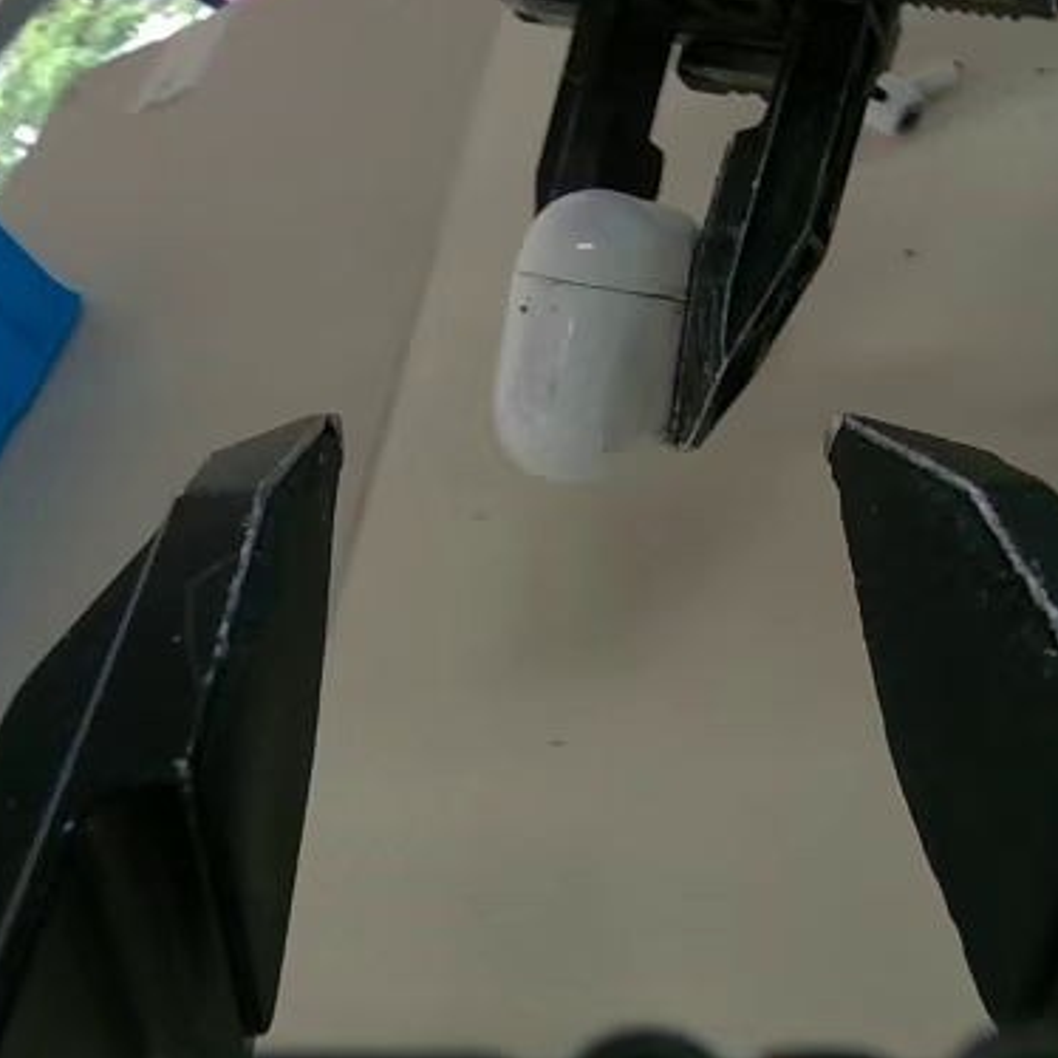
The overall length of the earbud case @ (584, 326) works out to 5.0 centimeters.
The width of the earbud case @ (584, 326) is 3.0 centimeters.
